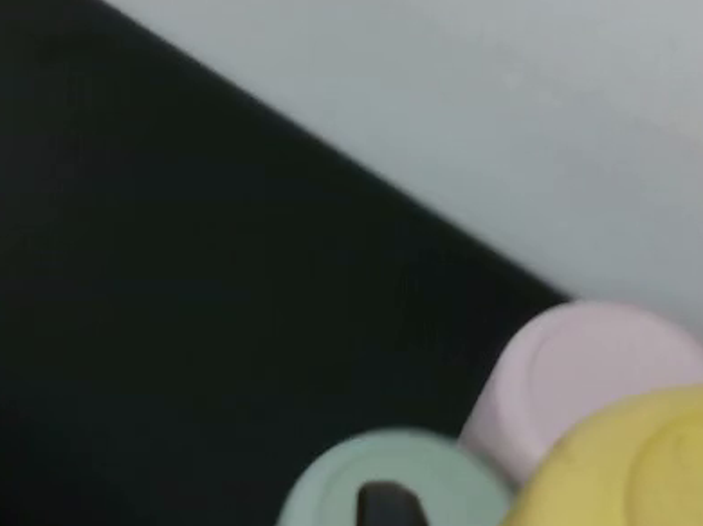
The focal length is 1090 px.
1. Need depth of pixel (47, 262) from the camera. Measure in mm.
403 millimetres
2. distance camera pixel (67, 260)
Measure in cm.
40.4 centimetres
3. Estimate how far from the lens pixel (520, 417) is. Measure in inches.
11.1 inches
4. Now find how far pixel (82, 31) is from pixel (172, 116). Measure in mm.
72 millimetres
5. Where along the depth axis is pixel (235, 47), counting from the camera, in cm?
48.0 centimetres
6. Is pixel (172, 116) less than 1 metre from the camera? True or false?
true
